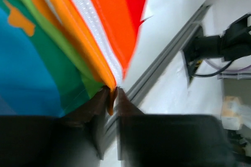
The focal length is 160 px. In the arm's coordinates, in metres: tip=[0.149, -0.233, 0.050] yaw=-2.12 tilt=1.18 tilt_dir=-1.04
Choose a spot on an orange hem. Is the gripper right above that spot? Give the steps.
Orange hem: at (110, 95)
Going straight down, the gripper lands at: (111, 90)
Error right in the image ≈ 0.000 m
Error up in the image ≈ -0.005 m
Image right, in the arm's axes = (cos(yaw), sin(yaw)) = (cos(-2.12), sin(-2.12)) = (-0.522, -0.853)
Image up, in the arm's axes = (-sin(yaw), cos(yaw)) = (0.853, -0.522)
Move = error right × image right + error up × image up = 0.000 × (-0.522, -0.853) + (-0.005) × (0.853, -0.522) = (-0.004, 0.003) m
Target = tip + move = (0.149, -0.233) + (-0.004, 0.003) = (0.145, -0.230) m
Distance to move = √((-0.004)² + 0.003²) = 0.005 m
Lined up (within 0.02 m)? 0.005 < 0.02, so yes
